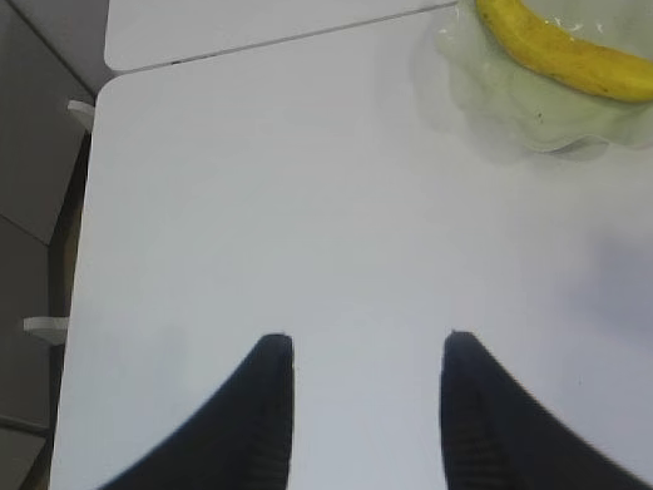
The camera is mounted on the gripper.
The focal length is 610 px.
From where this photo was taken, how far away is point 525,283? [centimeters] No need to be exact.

~48cm

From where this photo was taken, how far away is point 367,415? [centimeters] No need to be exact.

~46cm

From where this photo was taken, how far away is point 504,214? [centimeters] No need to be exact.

~50cm

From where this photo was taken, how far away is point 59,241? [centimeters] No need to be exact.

~147cm

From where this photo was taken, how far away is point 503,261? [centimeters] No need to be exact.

~49cm

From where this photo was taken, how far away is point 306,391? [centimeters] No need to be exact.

~48cm

